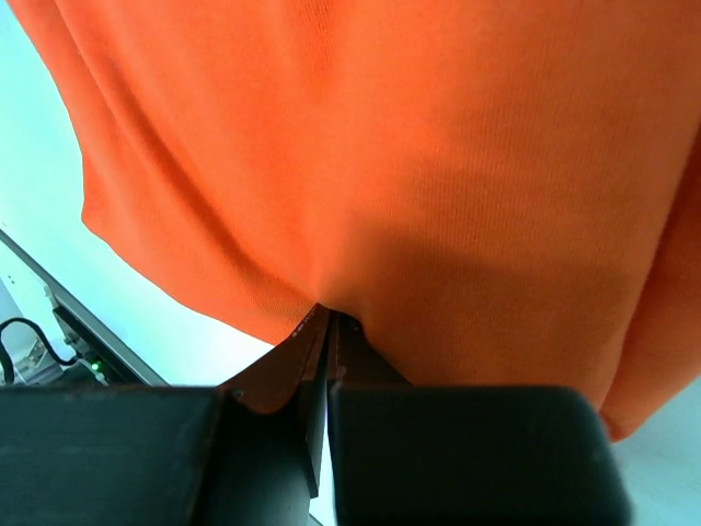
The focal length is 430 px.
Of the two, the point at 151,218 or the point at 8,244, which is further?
the point at 8,244

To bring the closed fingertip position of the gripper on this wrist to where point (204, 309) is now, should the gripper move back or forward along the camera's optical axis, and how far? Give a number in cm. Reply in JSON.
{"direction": "forward", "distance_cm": 4.6}

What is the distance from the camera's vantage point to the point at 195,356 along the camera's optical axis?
0.299 meters

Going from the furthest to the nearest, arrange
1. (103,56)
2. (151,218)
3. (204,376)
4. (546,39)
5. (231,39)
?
(204,376)
(151,218)
(103,56)
(231,39)
(546,39)

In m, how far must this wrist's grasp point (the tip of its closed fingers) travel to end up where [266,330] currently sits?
0.041

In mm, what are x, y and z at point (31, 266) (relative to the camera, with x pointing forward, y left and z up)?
(475, 358, 3)

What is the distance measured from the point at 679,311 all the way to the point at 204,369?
283mm

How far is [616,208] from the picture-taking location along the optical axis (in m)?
0.081

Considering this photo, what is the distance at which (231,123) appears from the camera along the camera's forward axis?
0.452ft

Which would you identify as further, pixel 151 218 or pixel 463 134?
pixel 151 218

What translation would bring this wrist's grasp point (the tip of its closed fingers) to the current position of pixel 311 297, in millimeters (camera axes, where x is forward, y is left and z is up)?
(3, 8, 7)

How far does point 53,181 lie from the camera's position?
0.967 ft

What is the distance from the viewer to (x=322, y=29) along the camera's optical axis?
0.105 metres

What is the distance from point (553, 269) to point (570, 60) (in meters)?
0.040

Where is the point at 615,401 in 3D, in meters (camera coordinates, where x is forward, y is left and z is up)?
(0.104, -0.065, -0.032)

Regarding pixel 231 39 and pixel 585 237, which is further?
pixel 231 39

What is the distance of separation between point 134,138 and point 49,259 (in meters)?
0.334

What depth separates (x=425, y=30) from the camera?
87 millimetres

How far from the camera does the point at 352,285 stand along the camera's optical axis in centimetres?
12.4

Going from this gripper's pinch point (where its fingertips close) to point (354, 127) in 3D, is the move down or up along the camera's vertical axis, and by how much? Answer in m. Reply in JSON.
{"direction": "up", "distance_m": 0.053}

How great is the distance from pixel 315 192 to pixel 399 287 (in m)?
0.041

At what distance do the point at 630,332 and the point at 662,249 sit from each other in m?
0.021

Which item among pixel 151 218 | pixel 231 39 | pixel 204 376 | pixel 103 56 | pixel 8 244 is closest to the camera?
pixel 231 39

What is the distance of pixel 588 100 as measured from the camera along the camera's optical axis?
7.9 cm

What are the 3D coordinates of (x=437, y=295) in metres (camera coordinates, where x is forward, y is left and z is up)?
(0.108, -0.022, -0.006)

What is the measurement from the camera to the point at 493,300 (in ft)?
0.332

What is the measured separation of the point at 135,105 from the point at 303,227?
0.083 metres
